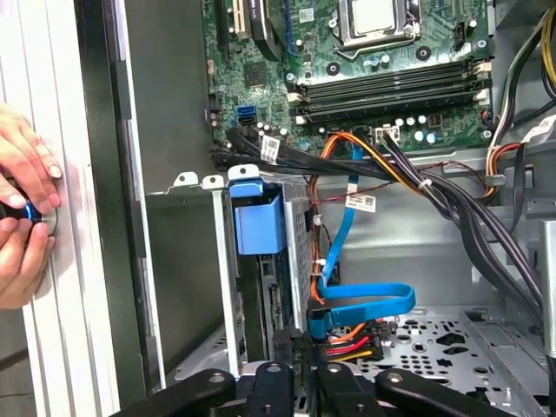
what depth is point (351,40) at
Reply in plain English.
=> The camera is separated from point (351,40) by 29.6 cm.
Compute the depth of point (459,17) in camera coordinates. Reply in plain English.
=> Point (459,17) sits 27.9 cm from the camera.
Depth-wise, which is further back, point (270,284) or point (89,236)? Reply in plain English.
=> From the camera's viewpoint, the farther of point (270,284) and point (89,236) is point (89,236).
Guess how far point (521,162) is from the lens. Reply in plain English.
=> The photo places point (521,162) at a depth of 21.7 cm.
